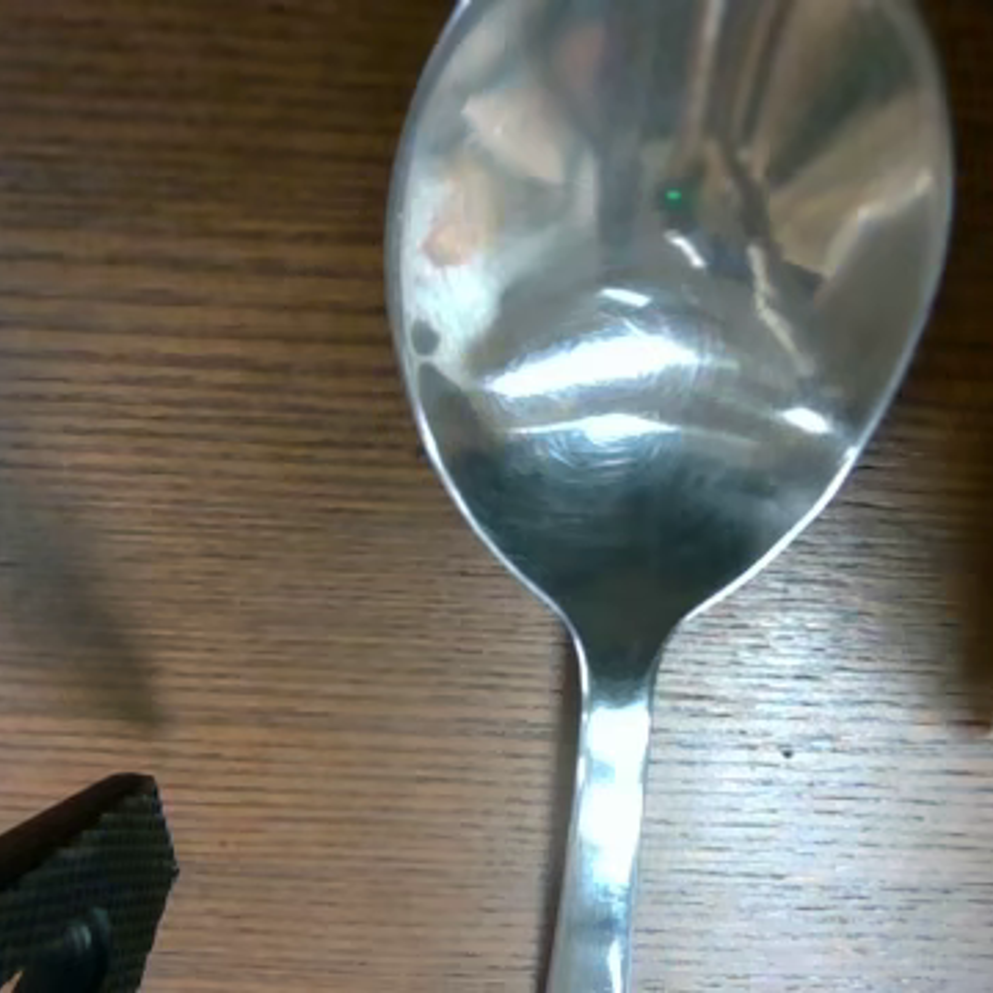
What is the projected distance from the fingertips to the long shiny metal handle at (x=588, y=953) along the approach direction?
Answer:
9 mm in the pointing direction.
Q: how far are the fingertips from the spoon at (x=677, y=177)?
Answer:
The gap is 65 mm.
need to line up on the long shiny metal handle at (x=588, y=953), how much each way
Answer:
Just 1 mm to the right and 32 mm down.
